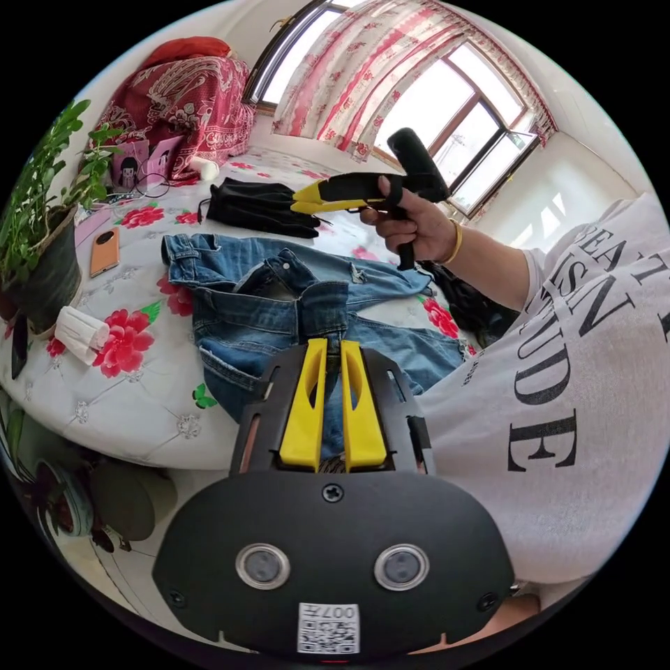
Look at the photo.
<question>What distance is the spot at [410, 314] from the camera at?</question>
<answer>0.70 m</answer>
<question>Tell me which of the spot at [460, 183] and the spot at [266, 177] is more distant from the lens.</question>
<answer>the spot at [460, 183]</answer>
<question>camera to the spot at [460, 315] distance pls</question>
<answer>0.86 m</answer>
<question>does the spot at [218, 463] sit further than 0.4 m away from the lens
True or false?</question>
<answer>false</answer>
